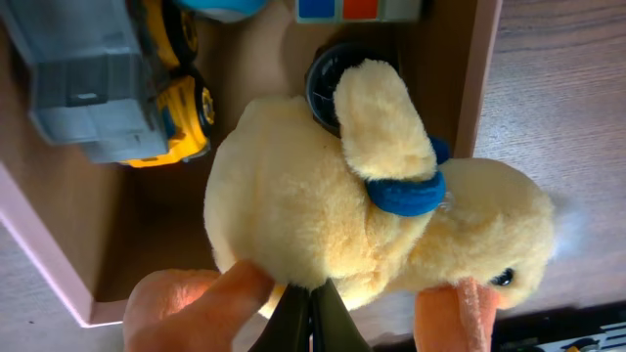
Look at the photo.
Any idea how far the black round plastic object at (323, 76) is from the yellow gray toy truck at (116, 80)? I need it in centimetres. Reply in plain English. About 10.1 centimetres.
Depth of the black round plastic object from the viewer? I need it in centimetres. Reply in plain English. Estimated at 17.8 centimetres.
